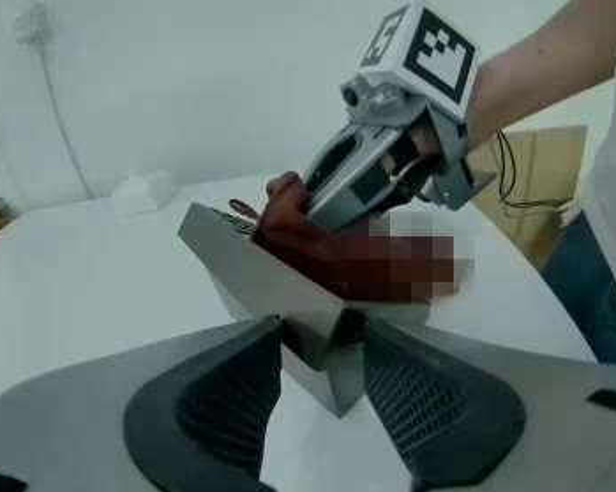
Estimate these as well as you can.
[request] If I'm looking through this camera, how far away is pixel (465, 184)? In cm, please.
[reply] It's 20.3 centimeters away.
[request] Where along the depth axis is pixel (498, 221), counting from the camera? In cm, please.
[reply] Looks like 76.7 centimeters.
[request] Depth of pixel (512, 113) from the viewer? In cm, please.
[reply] Approximately 16.8 centimeters.
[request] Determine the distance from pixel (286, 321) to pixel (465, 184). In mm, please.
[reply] It comes to 188 millimeters.
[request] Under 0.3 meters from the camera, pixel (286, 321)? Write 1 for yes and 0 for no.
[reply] 1
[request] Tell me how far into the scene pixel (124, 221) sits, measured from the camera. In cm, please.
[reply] About 47.1 centimeters from the camera.
